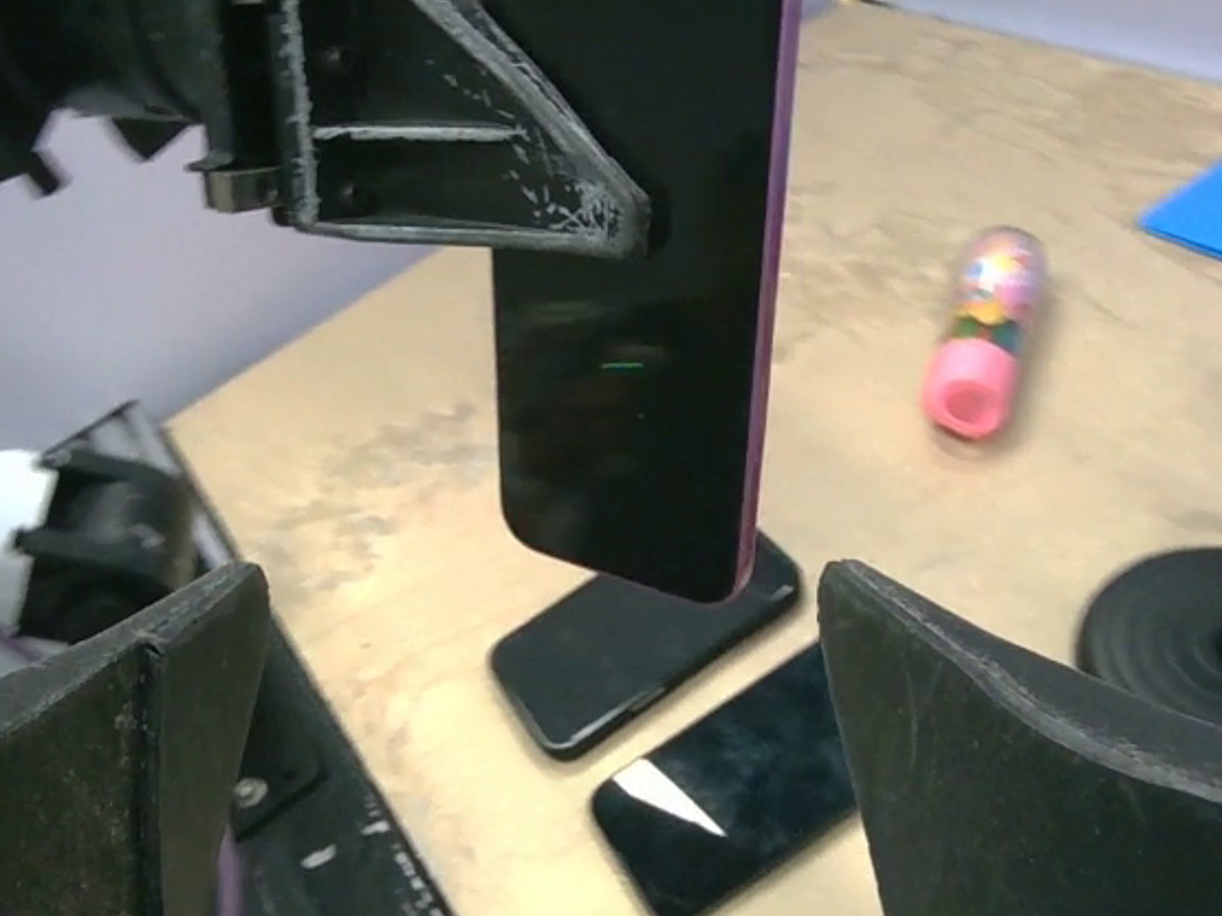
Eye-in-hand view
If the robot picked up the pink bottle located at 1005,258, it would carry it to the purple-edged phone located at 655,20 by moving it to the left in the frame.
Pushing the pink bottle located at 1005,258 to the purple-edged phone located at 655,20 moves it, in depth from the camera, closer
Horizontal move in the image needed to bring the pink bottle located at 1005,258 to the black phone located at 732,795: left.
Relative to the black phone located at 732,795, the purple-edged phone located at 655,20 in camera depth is closer.
